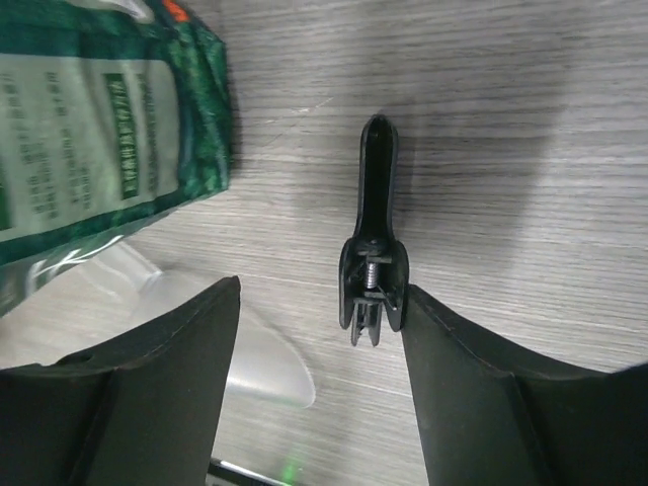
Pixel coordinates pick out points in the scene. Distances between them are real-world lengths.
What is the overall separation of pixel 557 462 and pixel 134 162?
0.435ft

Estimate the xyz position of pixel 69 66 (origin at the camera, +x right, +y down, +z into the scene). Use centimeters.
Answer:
(-6.9, -4.7, 10.5)

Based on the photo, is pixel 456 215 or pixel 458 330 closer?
pixel 458 330

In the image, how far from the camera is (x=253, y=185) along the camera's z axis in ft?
0.589

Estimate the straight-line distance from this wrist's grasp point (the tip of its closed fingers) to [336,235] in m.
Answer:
0.036

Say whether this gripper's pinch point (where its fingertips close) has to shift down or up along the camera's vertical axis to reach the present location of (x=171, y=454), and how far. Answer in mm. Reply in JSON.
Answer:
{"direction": "down", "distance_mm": 32}

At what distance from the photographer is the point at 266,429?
29.5 centimetres

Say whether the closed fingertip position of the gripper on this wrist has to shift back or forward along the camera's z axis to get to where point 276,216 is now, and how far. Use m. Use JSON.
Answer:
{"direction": "forward", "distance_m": 0.034}

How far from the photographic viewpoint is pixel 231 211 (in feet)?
0.632

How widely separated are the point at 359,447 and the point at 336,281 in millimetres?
137

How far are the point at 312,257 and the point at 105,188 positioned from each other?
9.4 centimetres

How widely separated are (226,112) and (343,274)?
80mm

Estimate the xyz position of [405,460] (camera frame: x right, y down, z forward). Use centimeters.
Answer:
(5.1, 13.8, 25.0)

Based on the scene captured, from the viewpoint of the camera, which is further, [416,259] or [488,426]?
[416,259]

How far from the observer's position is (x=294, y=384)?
250 mm

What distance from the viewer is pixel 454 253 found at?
0.161 meters

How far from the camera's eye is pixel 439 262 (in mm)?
165

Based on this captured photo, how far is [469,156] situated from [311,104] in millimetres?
61

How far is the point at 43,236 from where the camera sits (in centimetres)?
11.0

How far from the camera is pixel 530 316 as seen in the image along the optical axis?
0.536 ft

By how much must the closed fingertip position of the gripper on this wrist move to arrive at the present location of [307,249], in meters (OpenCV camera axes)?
(-0.006, -0.015, 0.038)

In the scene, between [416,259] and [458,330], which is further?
[416,259]

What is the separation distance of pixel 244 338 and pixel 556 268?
17.3 centimetres

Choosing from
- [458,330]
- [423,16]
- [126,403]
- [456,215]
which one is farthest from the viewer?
[456,215]

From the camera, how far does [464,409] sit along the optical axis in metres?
0.089

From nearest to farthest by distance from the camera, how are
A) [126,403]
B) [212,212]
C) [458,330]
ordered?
[126,403] → [458,330] → [212,212]

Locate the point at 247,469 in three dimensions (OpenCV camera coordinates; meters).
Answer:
(-0.069, 0.199, 0.345)
